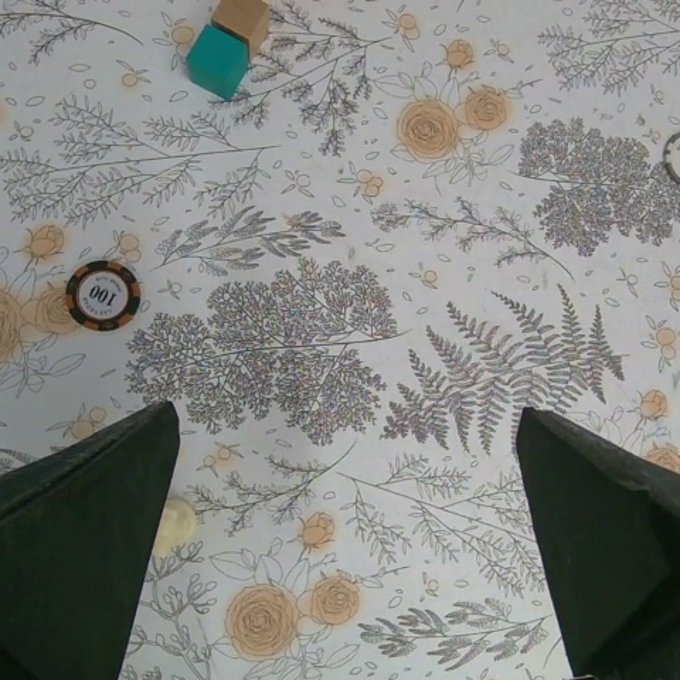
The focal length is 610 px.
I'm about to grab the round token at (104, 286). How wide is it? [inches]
It's about 1.6 inches across.
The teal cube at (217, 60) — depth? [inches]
I'd say 13.2 inches.
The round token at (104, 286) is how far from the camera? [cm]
Maybe 33.8 centimetres.
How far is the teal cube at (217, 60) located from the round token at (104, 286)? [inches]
5.5 inches or so.
